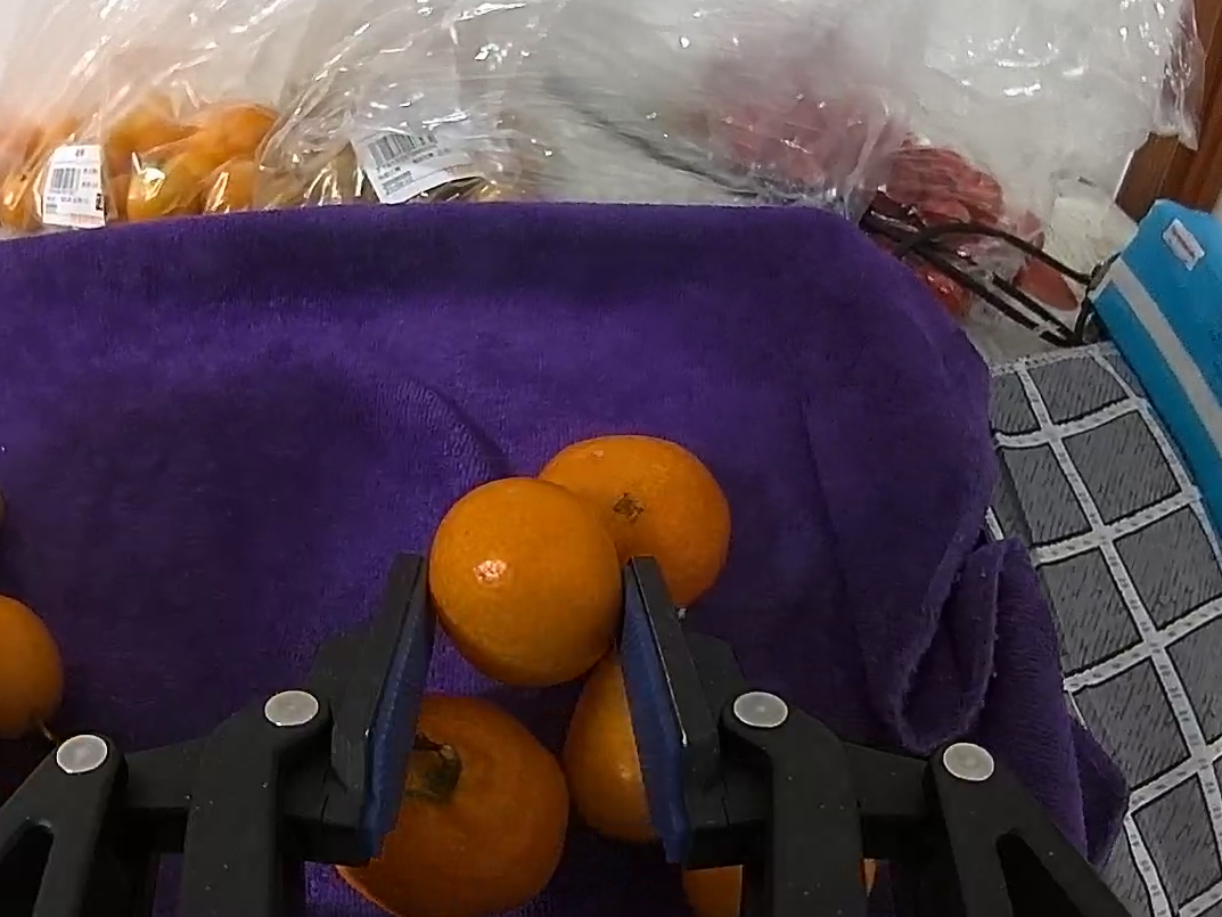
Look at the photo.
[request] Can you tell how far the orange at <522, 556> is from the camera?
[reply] The scene depth at the orange at <522, 556> is 104 mm.
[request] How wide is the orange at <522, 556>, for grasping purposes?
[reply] The physical width of the orange at <522, 556> comes out to 30 mm.
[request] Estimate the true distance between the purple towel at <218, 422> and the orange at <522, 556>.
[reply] The segment joining the purple towel at <218, 422> and the orange at <522, 556> has a length of 124 mm.
